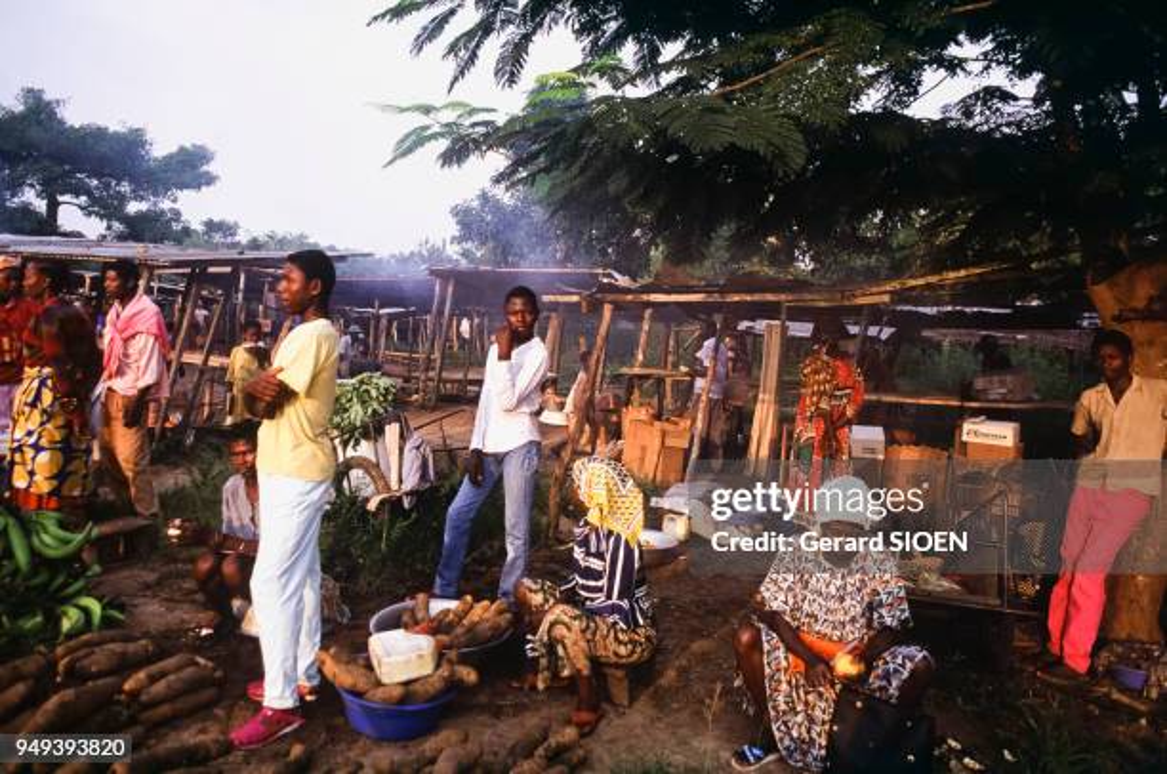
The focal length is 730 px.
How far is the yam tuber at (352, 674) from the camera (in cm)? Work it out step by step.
Edge pixels: (318, 654), (378, 685)
True size ≈ 33.3 cm
Size in pixels = √((378 - 318)² + (685 - 654)²) = 68 px
Distance = focal length × true size / size in pixels = 730 × 33.3 / 68 = 357.5 cm
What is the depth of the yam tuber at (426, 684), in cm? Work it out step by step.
Edge pixels: (405, 699), (451, 674)
True size ≈ 25.5 cm
Size in pixels = √((451 - 405)² + (699 - 674)²) = 52 px
Distance = focal length × true size / size in pixels = 730 × 25.5 / 52 = 358.0 cm
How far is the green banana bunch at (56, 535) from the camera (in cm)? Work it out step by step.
Edge pixels: (30, 536), (92, 536)
True size ≈ 38.3 cm
Size in pixels = 92 - 30 = 62 px
Distance = focal length × true size / size in pixels = 730 × 38.3 / 62 = 451.0 cm
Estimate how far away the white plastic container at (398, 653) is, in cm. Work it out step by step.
Edge pixels: (368, 656), (438, 656)
True size ≈ 34.4 cm
Size in pixels = 438 - 368 = 70 px
Distance = focal length × true size / size in pixels = 730 × 34.4 / 70 = 358.7 cm
